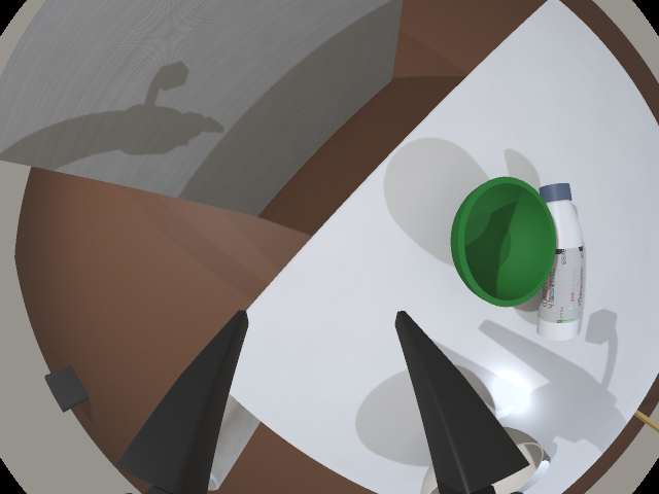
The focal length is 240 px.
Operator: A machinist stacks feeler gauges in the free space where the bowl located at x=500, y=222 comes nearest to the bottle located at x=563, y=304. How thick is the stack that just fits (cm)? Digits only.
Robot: 0.9
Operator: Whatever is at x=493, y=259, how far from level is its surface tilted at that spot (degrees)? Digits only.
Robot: 0
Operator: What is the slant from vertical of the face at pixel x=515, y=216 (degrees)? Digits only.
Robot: 38
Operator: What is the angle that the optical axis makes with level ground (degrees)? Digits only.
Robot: 83
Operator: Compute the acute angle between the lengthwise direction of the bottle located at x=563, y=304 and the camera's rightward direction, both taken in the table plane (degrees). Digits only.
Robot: 84
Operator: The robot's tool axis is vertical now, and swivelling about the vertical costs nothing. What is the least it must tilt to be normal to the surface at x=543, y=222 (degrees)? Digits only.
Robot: 85
